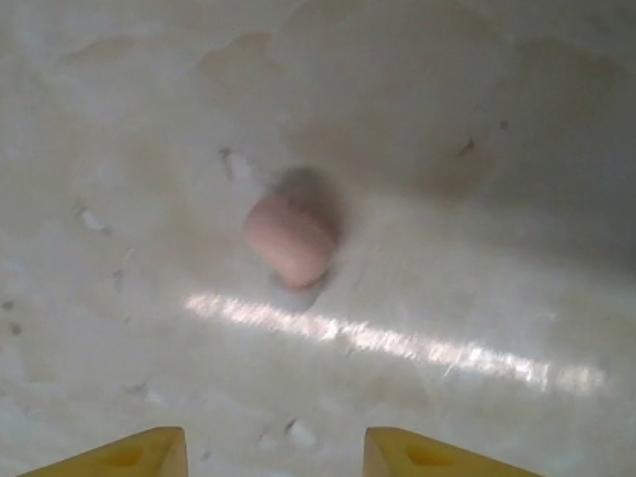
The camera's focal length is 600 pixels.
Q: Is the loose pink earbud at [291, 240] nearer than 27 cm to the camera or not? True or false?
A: true
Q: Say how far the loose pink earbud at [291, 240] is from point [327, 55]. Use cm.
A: 4.0
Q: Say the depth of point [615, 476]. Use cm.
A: 13.3
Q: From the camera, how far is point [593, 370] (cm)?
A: 12.8
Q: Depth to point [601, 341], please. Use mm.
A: 125
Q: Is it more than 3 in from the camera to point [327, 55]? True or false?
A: true
